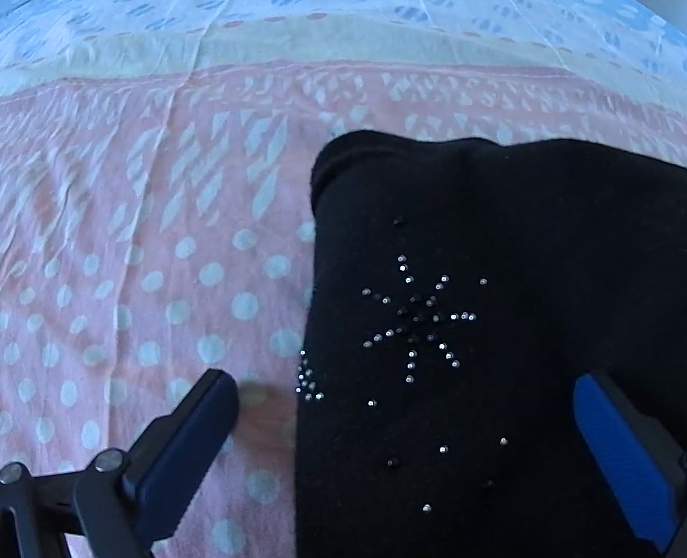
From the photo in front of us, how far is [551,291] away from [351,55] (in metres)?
0.217

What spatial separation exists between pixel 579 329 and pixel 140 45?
1.123 ft

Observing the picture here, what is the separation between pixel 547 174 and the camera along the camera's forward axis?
119 millimetres

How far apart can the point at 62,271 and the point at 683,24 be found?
201.1 cm

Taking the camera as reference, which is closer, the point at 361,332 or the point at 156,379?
the point at 361,332

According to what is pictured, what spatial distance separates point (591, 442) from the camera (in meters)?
0.084

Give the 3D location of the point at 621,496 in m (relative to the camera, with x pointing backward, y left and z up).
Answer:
(-0.066, -0.059, -0.050)

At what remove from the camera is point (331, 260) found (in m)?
0.116

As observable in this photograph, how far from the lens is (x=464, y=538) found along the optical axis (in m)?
0.081

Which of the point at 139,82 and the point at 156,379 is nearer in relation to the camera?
the point at 156,379

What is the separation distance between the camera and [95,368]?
0.127 metres

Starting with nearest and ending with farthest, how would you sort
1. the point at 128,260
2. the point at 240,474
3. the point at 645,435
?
1. the point at 645,435
2. the point at 240,474
3. the point at 128,260

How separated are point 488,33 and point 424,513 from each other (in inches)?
13.86

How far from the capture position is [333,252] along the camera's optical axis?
4.61 inches

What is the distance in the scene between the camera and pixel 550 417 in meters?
0.094

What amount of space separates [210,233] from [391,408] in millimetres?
104

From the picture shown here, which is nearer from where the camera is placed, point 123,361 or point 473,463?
point 473,463

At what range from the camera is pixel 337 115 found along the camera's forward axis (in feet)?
0.668

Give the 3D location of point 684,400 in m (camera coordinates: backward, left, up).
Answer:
(-0.077, -0.088, -0.034)

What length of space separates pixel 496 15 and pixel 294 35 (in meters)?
0.211

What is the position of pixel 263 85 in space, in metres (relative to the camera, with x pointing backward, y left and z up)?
(-0.223, 0.051, 0.113)

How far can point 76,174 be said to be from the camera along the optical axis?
0.606 feet

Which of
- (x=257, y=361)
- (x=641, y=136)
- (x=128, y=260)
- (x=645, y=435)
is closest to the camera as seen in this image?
(x=645, y=435)
